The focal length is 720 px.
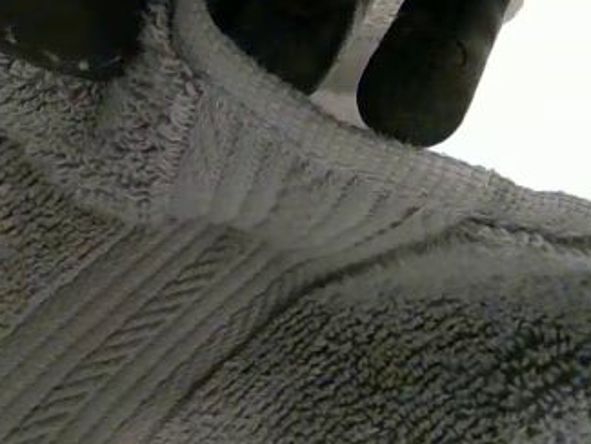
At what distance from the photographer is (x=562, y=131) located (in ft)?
1.553

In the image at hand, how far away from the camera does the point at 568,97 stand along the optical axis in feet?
1.611

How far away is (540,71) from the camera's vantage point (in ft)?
1.614

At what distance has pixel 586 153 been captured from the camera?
18.55 inches
